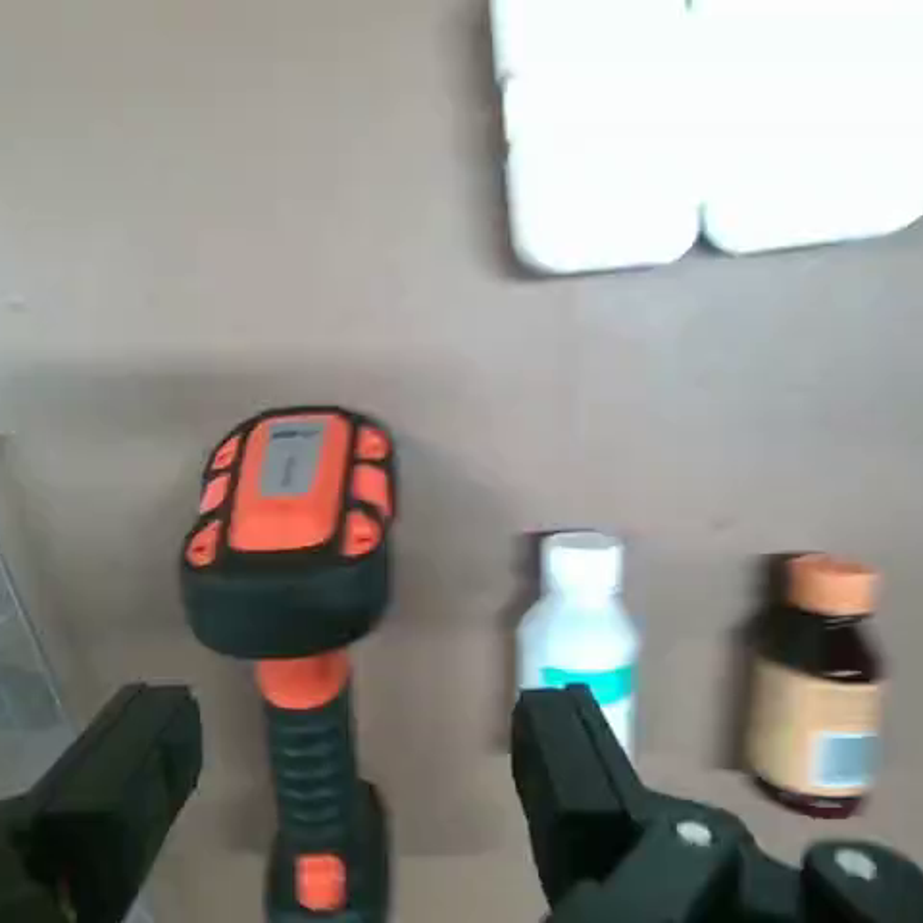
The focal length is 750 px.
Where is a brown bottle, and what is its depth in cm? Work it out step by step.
Location: (812, 739)
Opposite edges: (806, 813), (829, 557)
Size in the image = √((829 − 806)² + (813 − 557)²) = 257 px
Actual size ≈ 9.9 cm
Distance from the camera = focal length × actual size ÷ size in the image = 750 × 9.9 ÷ 257 = 28.9 cm
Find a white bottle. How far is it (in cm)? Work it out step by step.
Location: (577, 635)
Opposite edges: (520, 638), (639, 645)
Size in the image = √((639 − 520)² + (645 − 638)²) = 119 px
Actual size ≈ 4.4 cm
Distance from the camera = focal length × actual size ÷ size in the image = 750 × 4.4 ÷ 119 = 27.7 cm
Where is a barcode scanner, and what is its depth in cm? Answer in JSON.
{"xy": [287, 543], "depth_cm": 19.7}
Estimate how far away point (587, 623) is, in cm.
26.8
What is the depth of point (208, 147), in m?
0.27
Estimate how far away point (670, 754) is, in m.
0.31
